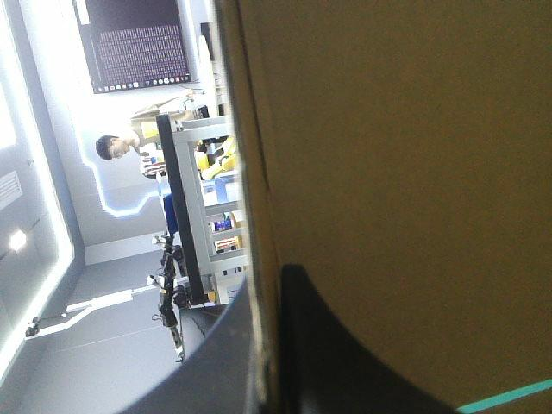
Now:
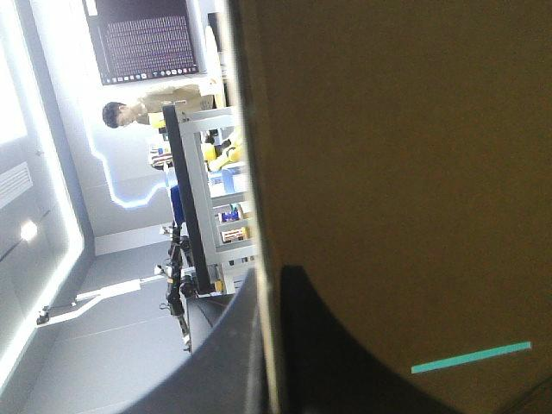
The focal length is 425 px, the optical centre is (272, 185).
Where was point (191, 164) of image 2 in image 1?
[184, 172]
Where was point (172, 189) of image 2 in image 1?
[164, 198]
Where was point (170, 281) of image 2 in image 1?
[163, 292]
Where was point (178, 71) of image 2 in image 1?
[171, 79]
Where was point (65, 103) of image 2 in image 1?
[56, 112]
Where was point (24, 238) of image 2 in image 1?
[13, 248]
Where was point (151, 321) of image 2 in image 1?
[142, 332]
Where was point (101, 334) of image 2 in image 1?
[91, 345]
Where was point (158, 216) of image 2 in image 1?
[150, 226]
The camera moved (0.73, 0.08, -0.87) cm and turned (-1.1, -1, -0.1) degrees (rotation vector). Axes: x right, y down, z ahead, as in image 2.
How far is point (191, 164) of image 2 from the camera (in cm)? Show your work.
Same point in image 1: (184, 172)
Lens distortion: small
Corrected for the turn = (184, 172) rotated by (1.1, 1, 0.1) degrees = (192, 164)
Shift in x = 192 - 191 = 1 px, too small to triangulate
Depth by eye ~ 172.7 cm
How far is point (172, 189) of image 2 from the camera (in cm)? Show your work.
Same point in image 1: (164, 198)
Lens distortion: small
Corrected for the turn = (164, 198) rotated by (1.1, 1, 0.1) degrees = (172, 190)
Shift in y = 190 - 189 = 1 px, too small to triangulate
Depth by eye ~ 211.1 cm
